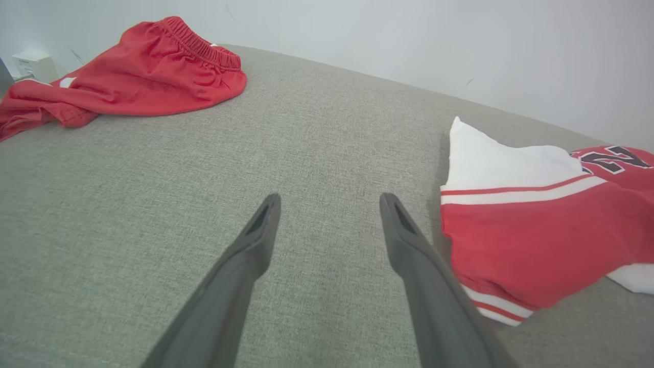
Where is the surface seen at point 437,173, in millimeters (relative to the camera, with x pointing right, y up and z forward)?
(105, 21, 242)

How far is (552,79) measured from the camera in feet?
1.84

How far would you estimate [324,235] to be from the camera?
0.604ft

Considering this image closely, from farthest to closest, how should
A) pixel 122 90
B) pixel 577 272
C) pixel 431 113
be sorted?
pixel 431 113, pixel 122 90, pixel 577 272

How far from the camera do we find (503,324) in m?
0.17

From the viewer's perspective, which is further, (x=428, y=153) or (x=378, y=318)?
(x=428, y=153)

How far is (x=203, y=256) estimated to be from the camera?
0.534ft

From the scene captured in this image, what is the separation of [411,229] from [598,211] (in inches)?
8.33

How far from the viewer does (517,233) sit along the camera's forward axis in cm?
17.7

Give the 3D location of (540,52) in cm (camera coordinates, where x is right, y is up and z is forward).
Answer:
(47.1, 31.7, 53.1)

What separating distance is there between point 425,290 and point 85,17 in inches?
38.38

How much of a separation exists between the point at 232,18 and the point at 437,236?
0.66m

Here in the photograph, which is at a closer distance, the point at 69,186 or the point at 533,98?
the point at 69,186

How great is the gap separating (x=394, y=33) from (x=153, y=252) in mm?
618

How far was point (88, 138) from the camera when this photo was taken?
209mm

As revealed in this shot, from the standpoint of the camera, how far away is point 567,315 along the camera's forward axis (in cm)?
17.8

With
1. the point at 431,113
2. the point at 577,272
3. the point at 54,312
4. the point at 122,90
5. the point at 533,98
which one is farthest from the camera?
the point at 533,98

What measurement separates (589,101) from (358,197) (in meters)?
0.75

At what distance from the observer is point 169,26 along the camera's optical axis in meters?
0.23

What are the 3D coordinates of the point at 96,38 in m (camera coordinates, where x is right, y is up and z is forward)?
(-0.623, 0.423, 0.628)

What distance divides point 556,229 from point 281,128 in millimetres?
246

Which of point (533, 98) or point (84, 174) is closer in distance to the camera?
point (84, 174)

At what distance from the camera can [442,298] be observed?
6.4 centimetres
